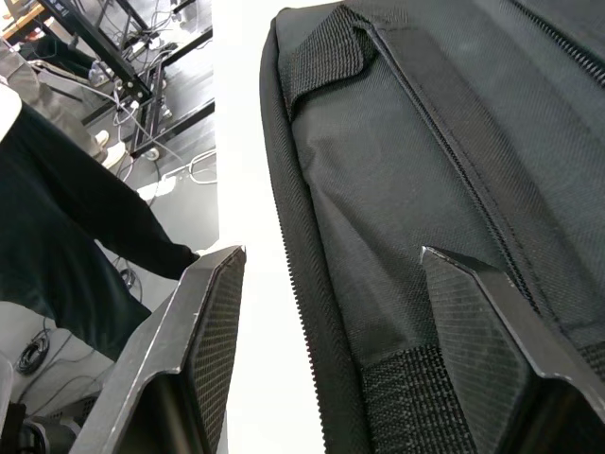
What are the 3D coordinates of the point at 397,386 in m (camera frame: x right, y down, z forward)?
(0.025, 0.042, 0.096)

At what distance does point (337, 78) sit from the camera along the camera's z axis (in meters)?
0.171

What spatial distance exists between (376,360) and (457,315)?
3.1cm

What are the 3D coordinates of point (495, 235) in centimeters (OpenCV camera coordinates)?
(5.4, 0.3, 10.3)

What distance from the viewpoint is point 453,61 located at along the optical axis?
0.505ft

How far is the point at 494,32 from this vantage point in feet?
0.508

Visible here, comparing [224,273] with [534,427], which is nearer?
[534,427]

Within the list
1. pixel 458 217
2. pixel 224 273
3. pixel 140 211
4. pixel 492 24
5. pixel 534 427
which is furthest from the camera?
pixel 140 211

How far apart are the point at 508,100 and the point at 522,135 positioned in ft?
0.062

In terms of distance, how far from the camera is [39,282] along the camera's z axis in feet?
2.145

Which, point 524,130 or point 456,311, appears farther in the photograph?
point 524,130

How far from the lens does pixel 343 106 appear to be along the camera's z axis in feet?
0.538

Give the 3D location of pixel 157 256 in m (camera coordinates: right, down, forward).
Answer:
(-0.370, 0.083, 0.949)

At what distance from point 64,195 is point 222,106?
23.61 inches

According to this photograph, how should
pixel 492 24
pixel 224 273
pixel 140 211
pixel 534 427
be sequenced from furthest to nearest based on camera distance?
pixel 140 211 → pixel 492 24 → pixel 224 273 → pixel 534 427

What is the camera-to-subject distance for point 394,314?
0.348 ft

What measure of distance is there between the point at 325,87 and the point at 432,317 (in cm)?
12.0

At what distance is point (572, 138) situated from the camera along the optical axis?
11.3 cm

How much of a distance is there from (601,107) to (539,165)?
2.6 centimetres

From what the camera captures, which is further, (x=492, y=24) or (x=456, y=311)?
(x=492, y=24)

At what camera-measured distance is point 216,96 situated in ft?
1.067

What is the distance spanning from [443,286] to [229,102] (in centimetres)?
26.8

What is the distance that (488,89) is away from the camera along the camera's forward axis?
0.452ft
